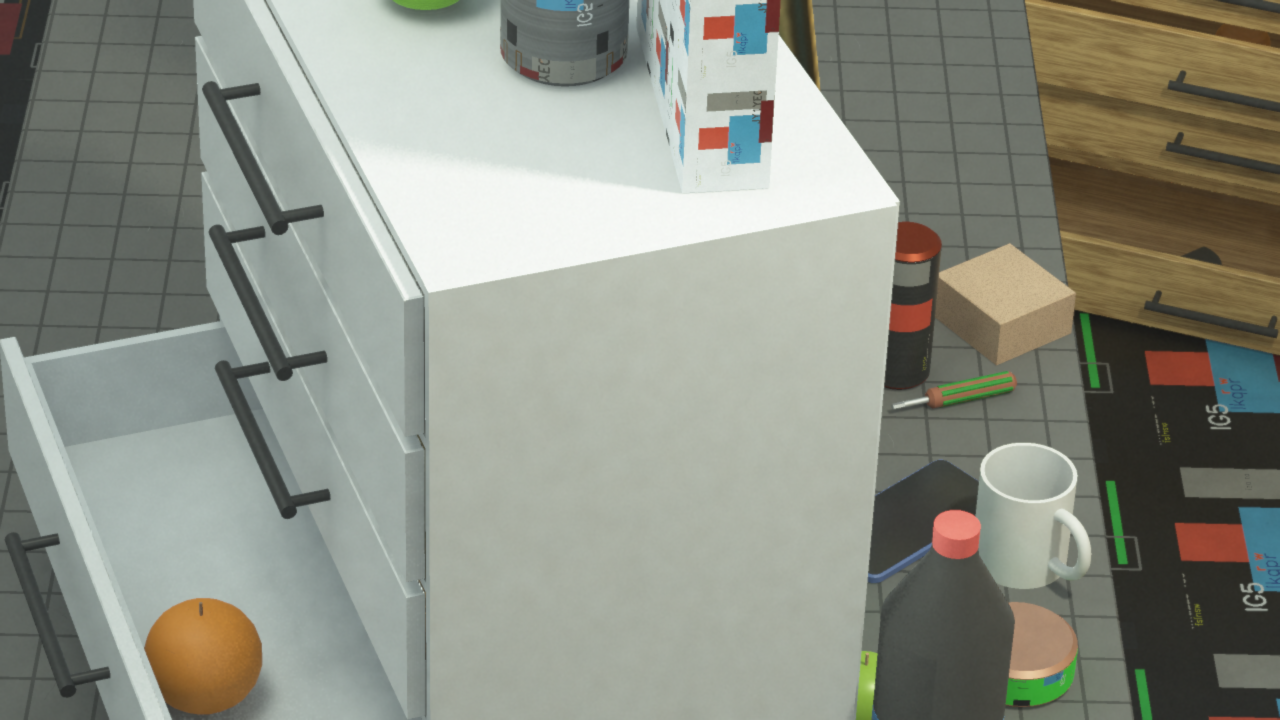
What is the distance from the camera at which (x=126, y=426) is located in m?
2.840

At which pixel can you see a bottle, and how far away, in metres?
(945,634), 2.502 metres

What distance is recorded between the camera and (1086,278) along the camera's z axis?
15.424 ft

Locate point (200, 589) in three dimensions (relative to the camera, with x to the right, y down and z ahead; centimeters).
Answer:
(-30.7, 16.1, 270.7)

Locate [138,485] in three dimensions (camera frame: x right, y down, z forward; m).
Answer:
(-0.363, 0.091, 2.798)

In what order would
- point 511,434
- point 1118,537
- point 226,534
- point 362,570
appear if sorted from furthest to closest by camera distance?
point 1118,537
point 226,534
point 362,570
point 511,434

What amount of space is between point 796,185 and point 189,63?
1.261 m

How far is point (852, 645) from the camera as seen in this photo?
99.41 inches

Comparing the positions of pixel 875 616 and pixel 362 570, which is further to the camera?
pixel 875 616

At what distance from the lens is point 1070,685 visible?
9.296 feet

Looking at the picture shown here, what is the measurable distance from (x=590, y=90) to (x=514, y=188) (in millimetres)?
119

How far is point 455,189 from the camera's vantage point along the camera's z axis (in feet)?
7.607

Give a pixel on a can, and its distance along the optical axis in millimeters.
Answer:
(912, 306), 3067 millimeters

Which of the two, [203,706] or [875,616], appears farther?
[875,616]

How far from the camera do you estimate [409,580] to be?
2373 millimetres

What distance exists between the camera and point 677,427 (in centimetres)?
236.1

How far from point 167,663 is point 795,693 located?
1.365ft

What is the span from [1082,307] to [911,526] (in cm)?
180.0

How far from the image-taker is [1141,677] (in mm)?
4206
